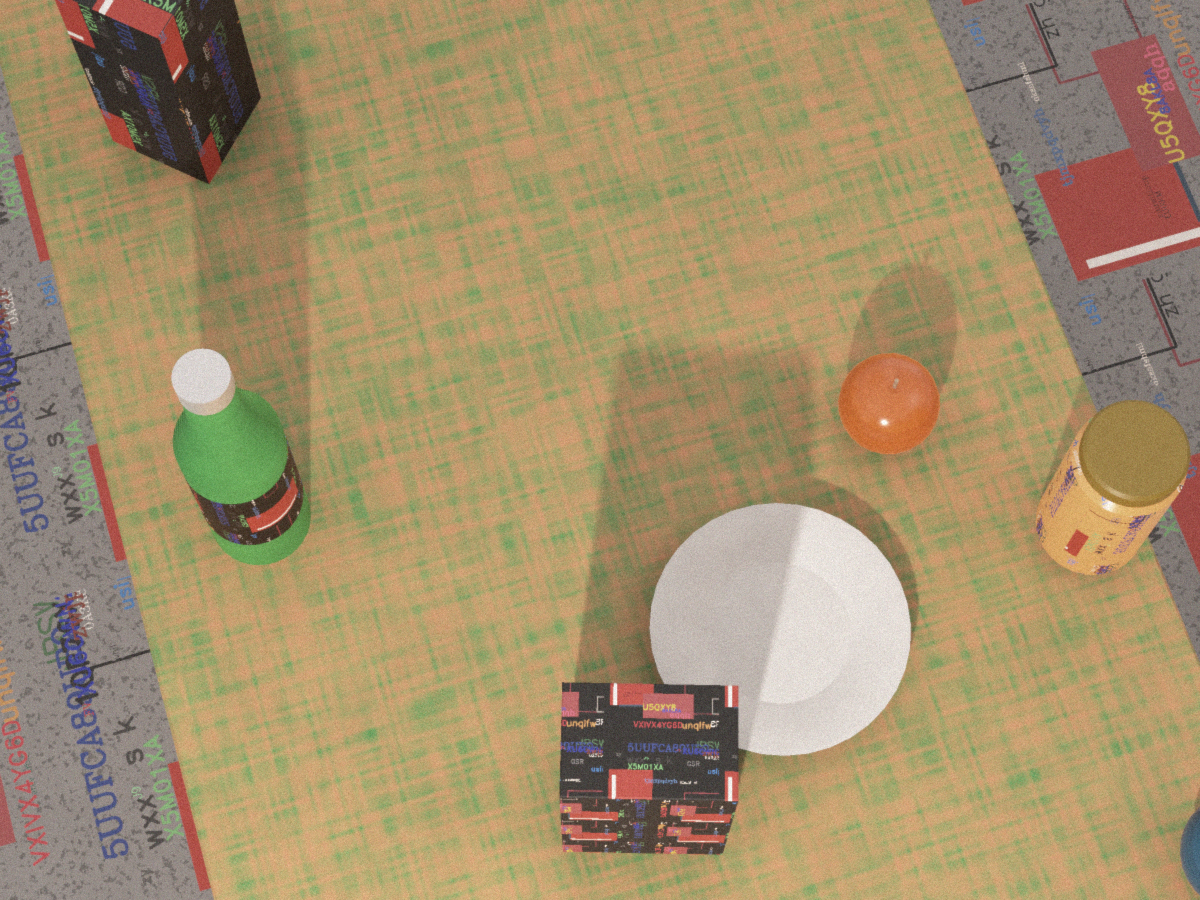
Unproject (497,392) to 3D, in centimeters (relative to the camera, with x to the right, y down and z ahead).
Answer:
(-6.3, -3.5, 144.5)

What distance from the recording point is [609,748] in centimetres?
121.1

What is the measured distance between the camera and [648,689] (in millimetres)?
1222

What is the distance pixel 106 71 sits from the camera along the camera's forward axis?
1400mm

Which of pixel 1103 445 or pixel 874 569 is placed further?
pixel 874 569

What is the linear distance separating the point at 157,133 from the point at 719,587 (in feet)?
1.46

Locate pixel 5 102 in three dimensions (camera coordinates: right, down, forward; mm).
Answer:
(-600, -351, 2383)

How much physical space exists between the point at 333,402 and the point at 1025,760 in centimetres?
46.6

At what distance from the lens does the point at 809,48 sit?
152.6cm

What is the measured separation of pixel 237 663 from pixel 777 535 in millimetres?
327

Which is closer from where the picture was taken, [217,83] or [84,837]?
[217,83]

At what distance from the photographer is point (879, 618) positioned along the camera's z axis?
1.39 meters

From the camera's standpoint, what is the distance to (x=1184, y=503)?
2.24 metres

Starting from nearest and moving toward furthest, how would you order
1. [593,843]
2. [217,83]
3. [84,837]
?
[593,843] → [217,83] → [84,837]

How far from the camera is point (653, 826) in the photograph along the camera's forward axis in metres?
1.27

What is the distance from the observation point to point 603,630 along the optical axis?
1.39 meters

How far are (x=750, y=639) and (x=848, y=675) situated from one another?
0.06 meters
